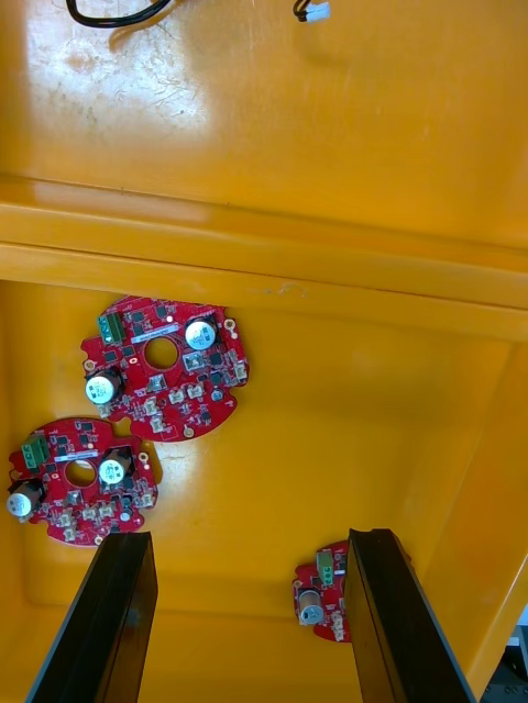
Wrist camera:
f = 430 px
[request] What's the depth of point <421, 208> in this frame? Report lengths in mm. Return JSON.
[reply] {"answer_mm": 230}
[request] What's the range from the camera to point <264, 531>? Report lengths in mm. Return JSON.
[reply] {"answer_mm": 306}
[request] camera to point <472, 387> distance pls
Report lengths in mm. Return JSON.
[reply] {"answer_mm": 270}
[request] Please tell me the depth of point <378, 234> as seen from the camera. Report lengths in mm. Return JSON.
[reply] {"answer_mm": 221}
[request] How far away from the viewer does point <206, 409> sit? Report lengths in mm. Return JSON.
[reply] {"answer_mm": 254}
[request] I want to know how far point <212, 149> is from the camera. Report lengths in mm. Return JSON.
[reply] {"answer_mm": 217}
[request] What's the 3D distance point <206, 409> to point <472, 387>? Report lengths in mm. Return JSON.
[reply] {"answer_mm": 166}
